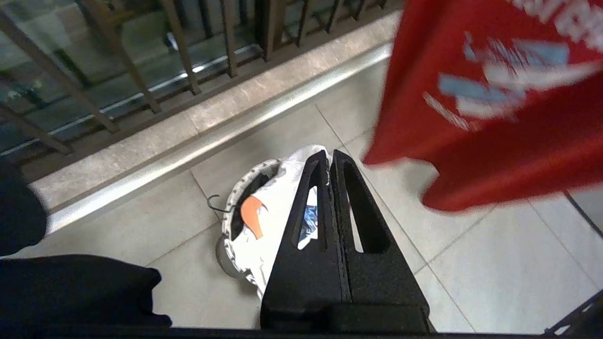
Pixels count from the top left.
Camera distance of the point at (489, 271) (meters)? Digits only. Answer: 1.214
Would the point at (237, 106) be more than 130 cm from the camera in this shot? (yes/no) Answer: no
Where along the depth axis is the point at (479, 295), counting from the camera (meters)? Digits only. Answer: 1.181
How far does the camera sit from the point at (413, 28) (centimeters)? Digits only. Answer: 36.6
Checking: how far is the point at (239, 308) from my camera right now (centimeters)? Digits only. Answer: 100.5
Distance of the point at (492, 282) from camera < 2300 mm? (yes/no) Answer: yes
